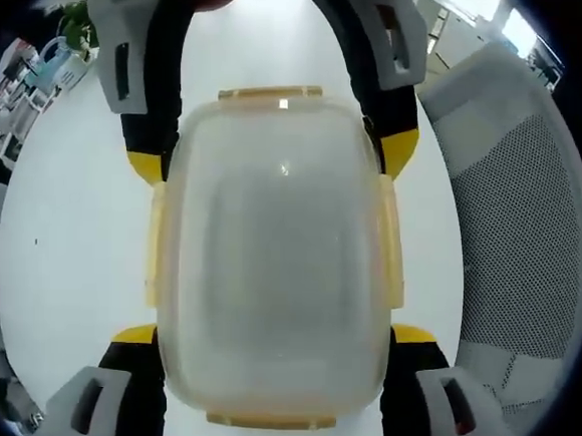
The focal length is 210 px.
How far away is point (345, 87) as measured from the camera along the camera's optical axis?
20.9 cm

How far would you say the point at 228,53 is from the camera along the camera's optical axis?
0.24 m

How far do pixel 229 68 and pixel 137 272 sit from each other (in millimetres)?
267

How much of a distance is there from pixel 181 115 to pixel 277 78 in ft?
0.40

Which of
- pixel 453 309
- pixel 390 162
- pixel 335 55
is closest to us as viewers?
pixel 390 162

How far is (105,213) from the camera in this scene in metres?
0.17

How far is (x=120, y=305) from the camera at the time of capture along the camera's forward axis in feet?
0.48

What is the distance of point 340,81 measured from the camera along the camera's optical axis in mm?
212

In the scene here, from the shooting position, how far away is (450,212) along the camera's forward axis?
16.6 cm

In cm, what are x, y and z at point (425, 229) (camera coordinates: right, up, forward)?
(12.1, -0.8, 16.3)

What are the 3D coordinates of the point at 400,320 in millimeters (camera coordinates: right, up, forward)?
(91, -82, 142)

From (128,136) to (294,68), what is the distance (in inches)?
8.82

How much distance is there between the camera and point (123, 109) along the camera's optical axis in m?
0.06

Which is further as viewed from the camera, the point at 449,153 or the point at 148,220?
the point at 449,153

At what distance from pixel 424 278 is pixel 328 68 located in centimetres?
26.0

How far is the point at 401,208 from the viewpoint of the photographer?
168 millimetres

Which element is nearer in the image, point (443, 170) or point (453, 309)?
point (453, 309)

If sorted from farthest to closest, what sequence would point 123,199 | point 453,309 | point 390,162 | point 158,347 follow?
1. point 123,199
2. point 453,309
3. point 390,162
4. point 158,347

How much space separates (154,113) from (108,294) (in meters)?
0.20

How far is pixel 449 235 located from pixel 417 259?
1.83 inches

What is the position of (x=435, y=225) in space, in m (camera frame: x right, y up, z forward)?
(0.134, -0.005, 0.163)

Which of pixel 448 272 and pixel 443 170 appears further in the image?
pixel 443 170

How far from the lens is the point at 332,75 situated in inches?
8.49
